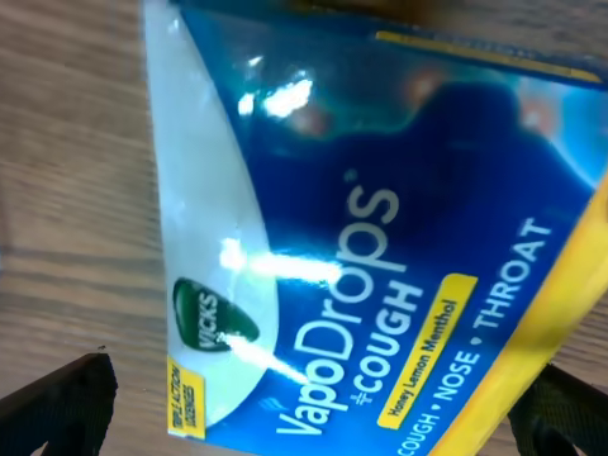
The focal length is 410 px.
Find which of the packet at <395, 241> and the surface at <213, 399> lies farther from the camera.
the surface at <213, 399>
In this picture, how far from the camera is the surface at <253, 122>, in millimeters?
62 millimeters
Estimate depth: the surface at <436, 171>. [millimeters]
62 millimeters
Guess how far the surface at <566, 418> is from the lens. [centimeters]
7.2 centimeters
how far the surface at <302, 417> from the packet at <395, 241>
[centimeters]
5.1 centimeters
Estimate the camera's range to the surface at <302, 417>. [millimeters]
94 millimeters
